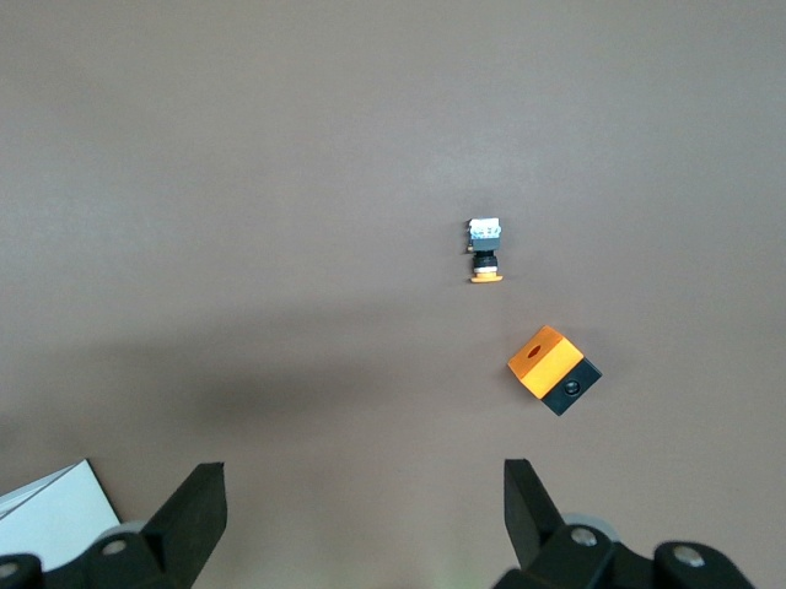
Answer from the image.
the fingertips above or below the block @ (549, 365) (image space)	below
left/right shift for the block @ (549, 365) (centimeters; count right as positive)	19
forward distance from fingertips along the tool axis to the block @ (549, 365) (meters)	0.38
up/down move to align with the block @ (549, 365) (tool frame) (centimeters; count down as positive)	6
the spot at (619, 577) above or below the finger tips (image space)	below
